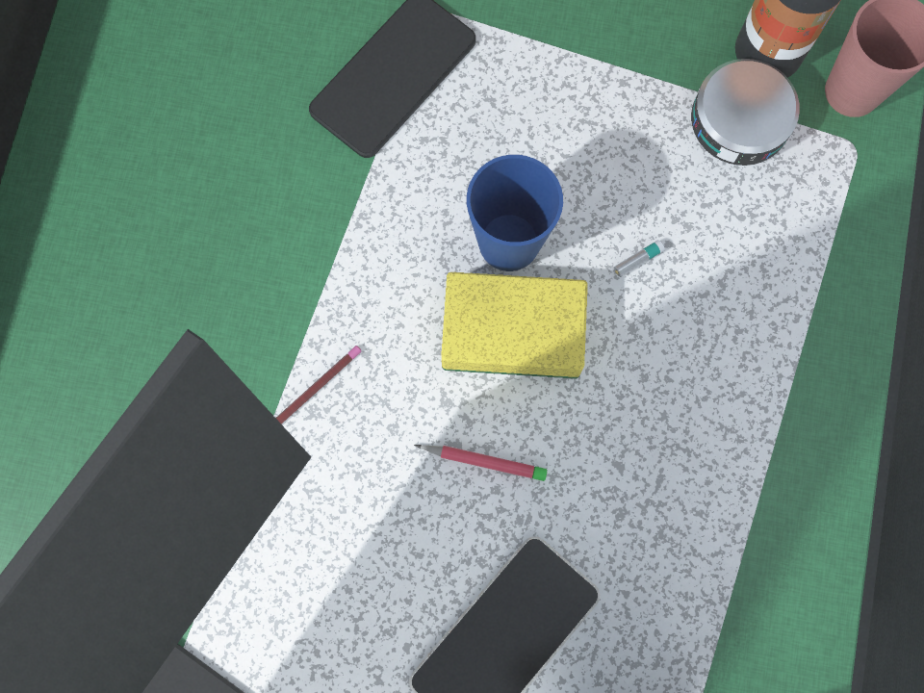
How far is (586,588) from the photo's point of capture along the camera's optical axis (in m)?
0.894

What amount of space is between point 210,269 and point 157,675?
12.81 inches

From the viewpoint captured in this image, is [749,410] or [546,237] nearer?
[546,237]

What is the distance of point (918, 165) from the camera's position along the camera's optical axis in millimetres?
1692

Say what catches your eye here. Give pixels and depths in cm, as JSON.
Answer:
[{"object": "cup", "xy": [513, 209], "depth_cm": 95.8}, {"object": "phone", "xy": [510, 626], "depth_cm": 88.8}]

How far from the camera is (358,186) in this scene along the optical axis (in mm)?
979

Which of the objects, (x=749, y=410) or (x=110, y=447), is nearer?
(x=110, y=447)

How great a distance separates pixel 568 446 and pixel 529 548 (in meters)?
0.088

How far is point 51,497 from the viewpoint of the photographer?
918mm

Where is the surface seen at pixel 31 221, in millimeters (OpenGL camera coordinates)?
(-361, 105, -971)

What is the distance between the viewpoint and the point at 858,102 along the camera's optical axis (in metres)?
0.961

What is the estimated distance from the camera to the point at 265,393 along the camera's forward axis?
0.938 meters

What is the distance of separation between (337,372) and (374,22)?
0.315 meters

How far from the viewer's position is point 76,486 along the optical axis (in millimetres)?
444

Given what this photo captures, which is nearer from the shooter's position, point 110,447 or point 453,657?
point 110,447

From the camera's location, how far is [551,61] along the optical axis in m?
1.005

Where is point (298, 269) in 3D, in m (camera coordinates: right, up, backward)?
(-0.136, 0.064, -0.962)

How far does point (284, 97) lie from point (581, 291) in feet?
1.022
